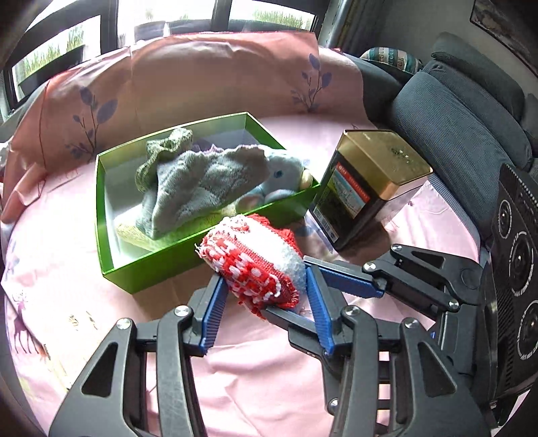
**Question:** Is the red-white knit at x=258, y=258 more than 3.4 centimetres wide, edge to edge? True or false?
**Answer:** True.

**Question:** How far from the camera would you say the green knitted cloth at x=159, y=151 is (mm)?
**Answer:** 177 millimetres, roughly.

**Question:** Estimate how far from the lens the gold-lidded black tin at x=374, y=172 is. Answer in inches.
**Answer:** Around 7.5 inches.

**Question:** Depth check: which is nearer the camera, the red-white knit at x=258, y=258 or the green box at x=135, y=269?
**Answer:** That's the red-white knit.

